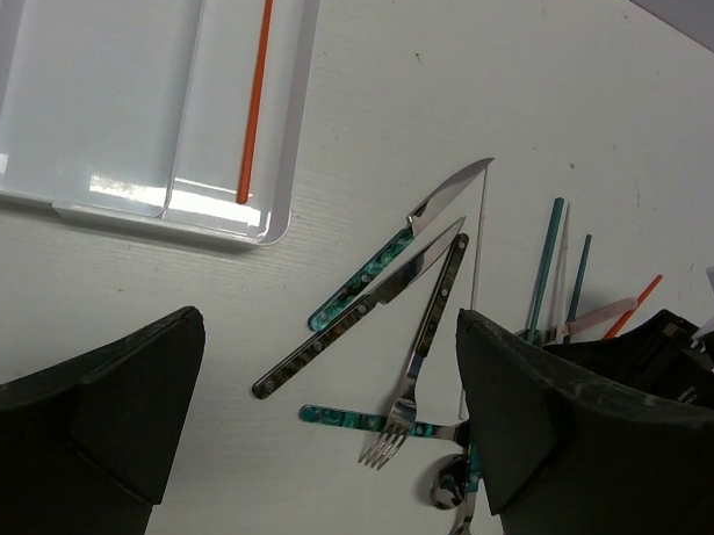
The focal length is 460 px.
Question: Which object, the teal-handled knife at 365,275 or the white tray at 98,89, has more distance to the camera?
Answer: Probably the teal-handled knife.

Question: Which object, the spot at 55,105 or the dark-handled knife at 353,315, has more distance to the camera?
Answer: Probably the dark-handled knife at 353,315.

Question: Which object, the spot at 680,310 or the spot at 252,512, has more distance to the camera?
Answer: Probably the spot at 680,310.

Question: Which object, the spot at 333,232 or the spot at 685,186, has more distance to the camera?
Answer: Probably the spot at 685,186.

